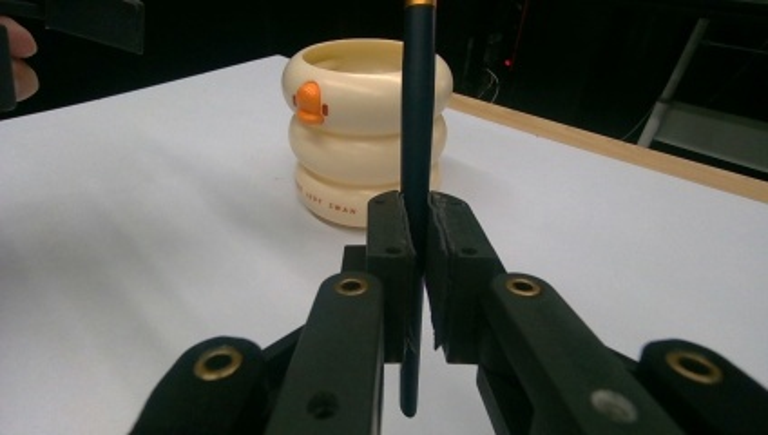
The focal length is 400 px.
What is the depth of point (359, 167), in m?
0.224
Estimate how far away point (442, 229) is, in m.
0.084
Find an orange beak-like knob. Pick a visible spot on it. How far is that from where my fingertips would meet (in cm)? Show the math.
Where the fingertips would meet: at (414, 240), depth ≈ 11.2 cm
Orange beak-like knob: at (308, 98), depth ≈ 20.6 cm
Ahead = object depth - fingertip depth = 20.6 - 11.2 = 9.4 cm
Right of the fingertips ≈ -4.8 cm
Down from the fingertips ≈ -6.8 cm
Straight-line distance = sqrt(ahead^2 + right^2 + down^2) = sqrt(9.4^2 + (-4.8)^2 + (-6.8)^2) = 12.6 cm
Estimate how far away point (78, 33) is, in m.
0.184
